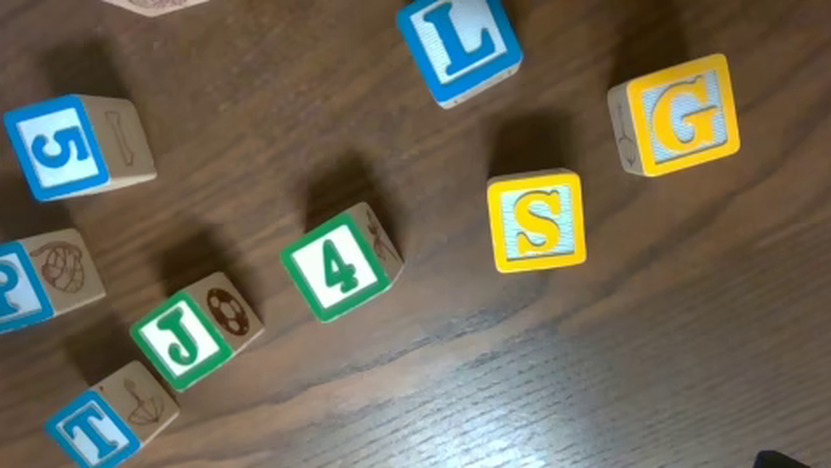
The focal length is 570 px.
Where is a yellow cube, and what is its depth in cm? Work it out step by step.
Position in the image: (674, 112)
Edges: (662, 70), (689, 166)
Span in the image = √((689 - 662)² + (166 - 70)²) = 100 px
Real span ≈ 3.0 cm
Distance = focal length × real span / span in the image = 570 × 3.0 / 100 = 17.1 cm
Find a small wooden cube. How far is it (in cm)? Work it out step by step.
Position in the image: (75, 133)
Edges: (67, 97), (91, 192)
Span in the image = √((91 - 67)² + (192 - 97)²) = 98 px
Real span ≈ 3.1 cm
Distance = focal length × real span / span in the image = 570 × 3.1 / 98 = 18.0 cm
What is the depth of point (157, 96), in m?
0.212
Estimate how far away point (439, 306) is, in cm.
22.8
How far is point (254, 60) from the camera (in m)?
0.206
